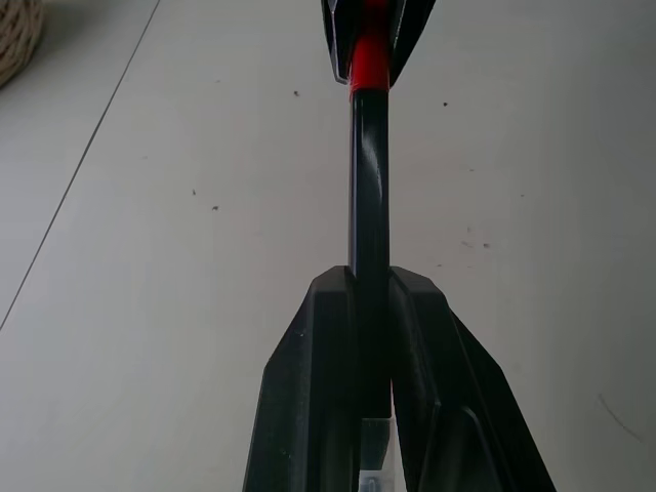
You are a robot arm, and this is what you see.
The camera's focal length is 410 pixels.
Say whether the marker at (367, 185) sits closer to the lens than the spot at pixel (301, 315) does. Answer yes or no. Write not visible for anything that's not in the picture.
no
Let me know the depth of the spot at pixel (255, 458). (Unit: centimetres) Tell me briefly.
The spot at pixel (255, 458) sits 5.5 centimetres from the camera.
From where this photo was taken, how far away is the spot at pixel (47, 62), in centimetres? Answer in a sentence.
By my estimate, the spot at pixel (47, 62) is 34.0 centimetres from the camera.
